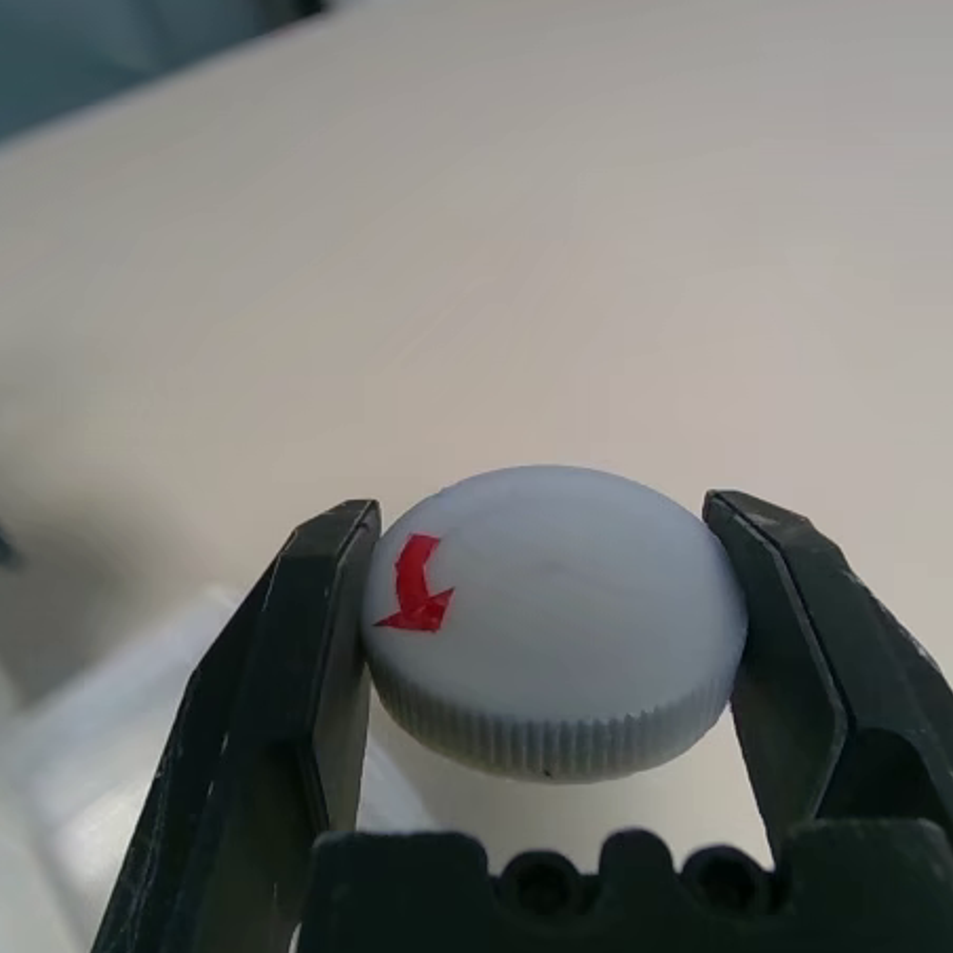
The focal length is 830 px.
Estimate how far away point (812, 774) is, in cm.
8.5
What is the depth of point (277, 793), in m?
0.078
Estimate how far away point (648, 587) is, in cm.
10.8
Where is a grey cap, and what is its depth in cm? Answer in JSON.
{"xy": [555, 618], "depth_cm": 10.4}
